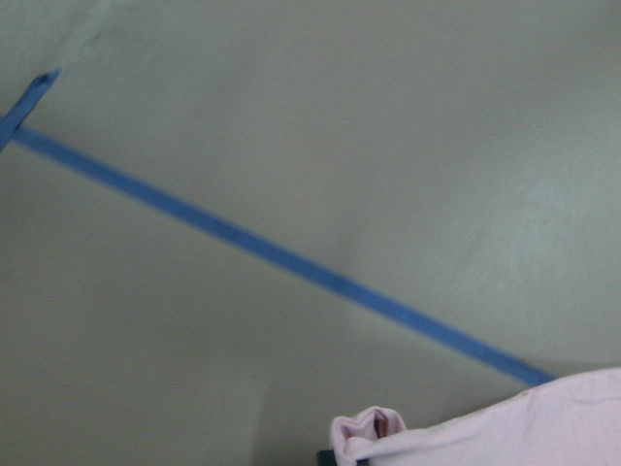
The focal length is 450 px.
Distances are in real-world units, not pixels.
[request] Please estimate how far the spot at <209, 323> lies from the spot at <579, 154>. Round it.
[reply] Approximately 24cm.
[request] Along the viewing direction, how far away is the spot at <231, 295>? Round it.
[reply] Approximately 23cm.
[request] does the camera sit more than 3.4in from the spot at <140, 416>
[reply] Yep.
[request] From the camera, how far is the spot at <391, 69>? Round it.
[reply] Approximately 28cm.
